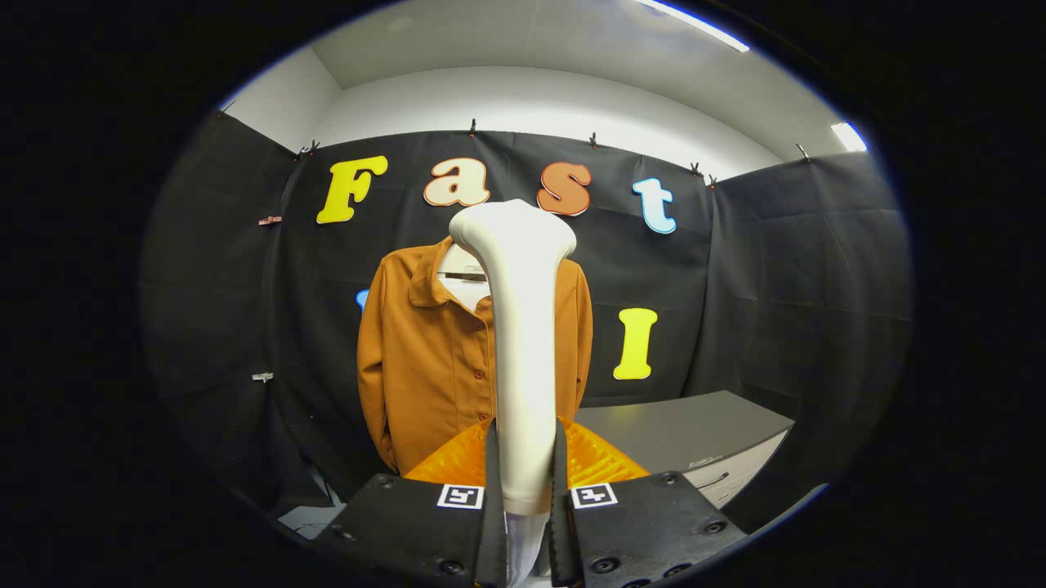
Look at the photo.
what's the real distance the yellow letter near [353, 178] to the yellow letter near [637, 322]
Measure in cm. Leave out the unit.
130.6

